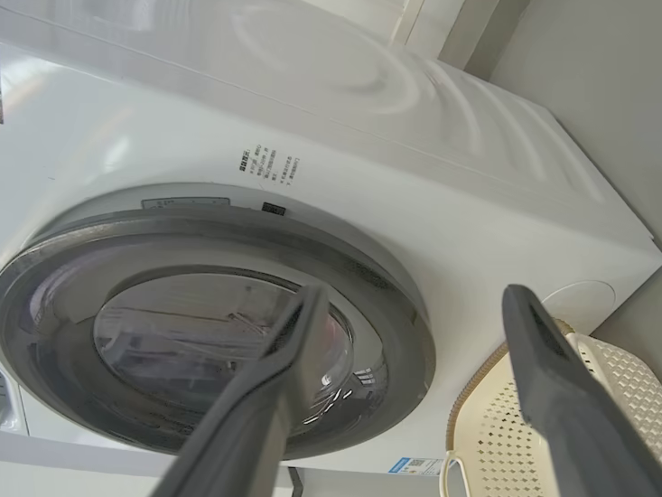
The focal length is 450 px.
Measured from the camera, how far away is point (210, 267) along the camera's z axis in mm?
443

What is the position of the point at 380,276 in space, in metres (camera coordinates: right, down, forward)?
(0.046, 0.026, 0.422)

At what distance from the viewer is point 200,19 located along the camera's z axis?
49.4 cm

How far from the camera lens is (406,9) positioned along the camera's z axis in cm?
110.3

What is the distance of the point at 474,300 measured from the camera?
50.7 centimetres

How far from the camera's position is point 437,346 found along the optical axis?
0.562m

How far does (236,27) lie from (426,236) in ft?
1.019

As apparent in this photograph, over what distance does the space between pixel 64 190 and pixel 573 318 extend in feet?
1.846

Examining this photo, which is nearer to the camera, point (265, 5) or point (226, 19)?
point (226, 19)

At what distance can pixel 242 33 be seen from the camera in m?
0.506

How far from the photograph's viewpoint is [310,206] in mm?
428

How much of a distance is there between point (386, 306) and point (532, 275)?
0.583ft

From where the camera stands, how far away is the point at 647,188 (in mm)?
553

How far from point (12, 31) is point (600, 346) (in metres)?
0.597

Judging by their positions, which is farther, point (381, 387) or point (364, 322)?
point (381, 387)

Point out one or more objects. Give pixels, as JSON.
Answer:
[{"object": "basket", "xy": [636, 407]}]

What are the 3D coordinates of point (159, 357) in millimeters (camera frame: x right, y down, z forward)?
(-204, 131, 567)
